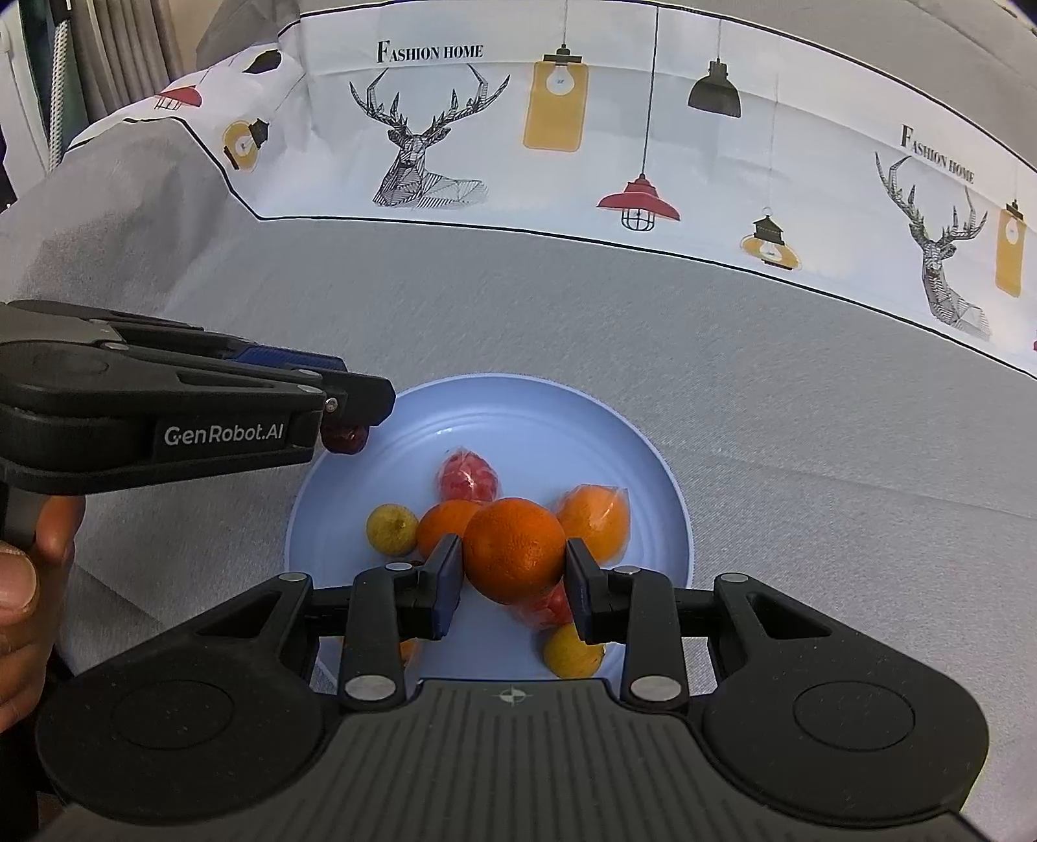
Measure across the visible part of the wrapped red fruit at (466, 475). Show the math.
True span ≈ 3.0 cm
Edge pixels: (437, 474), (498, 477)
Span in the image = sqrt((498 - 437)^2 + (477 - 474)^2) = 61 px
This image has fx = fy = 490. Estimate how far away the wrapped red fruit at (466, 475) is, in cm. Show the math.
Depth = focal length * true span / span in the image = 490 * 3.0 / 61 = 24.1 cm
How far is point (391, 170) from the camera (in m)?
0.479
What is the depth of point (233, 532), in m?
0.250
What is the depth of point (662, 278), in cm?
38.3
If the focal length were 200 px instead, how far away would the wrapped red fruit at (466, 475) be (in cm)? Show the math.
Depth = focal length * true span / span in the image = 200 * 3.0 / 61 = 9.8 cm
